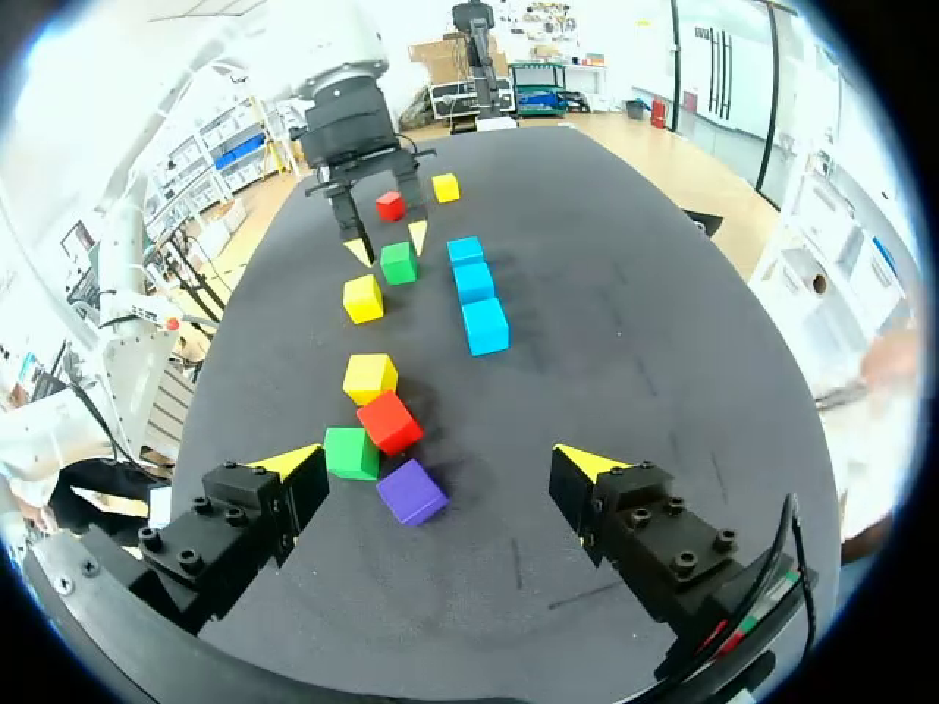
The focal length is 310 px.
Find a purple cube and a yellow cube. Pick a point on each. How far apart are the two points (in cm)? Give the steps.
Purple cube: at (408, 492), depth ≈ 16.3 cm
Yellow cube: at (363, 301), depth ≈ 27.2 cm
Offset in the image plane ≈ 13.5 cm
Depth offset = 27.2 - 16.3 = 10.9 cm
Distance = sqrt(offset in the image plane^2 + depth offset^2) = sqrt(13.5^2 + 10.9^2) = 17.4 cm
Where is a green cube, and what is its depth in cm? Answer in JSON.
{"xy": [349, 451], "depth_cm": 18.4}
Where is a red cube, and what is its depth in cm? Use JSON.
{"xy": [392, 429], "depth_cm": 19.0}
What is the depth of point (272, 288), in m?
0.36
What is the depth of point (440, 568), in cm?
15.7
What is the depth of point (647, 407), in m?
0.19
